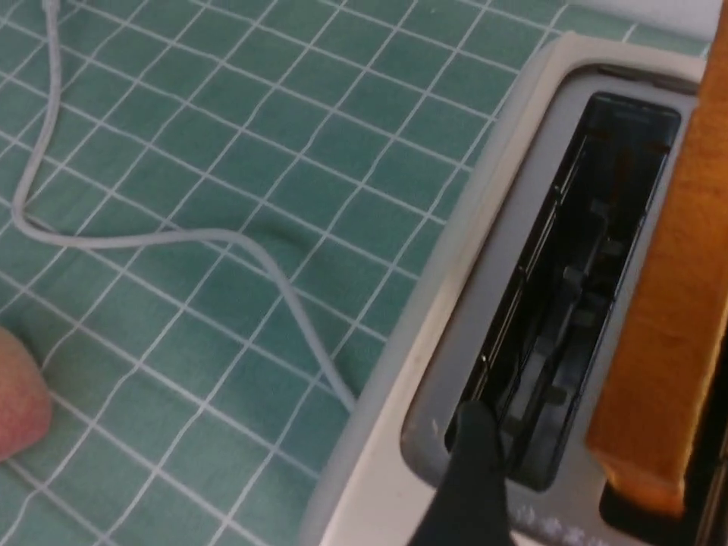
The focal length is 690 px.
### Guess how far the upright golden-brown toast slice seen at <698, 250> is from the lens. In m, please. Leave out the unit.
0.139

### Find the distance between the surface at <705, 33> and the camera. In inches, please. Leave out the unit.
17.2

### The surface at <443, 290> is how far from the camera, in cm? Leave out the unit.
19.7

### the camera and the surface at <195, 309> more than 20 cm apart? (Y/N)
Y.

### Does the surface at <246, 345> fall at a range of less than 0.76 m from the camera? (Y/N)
Y.

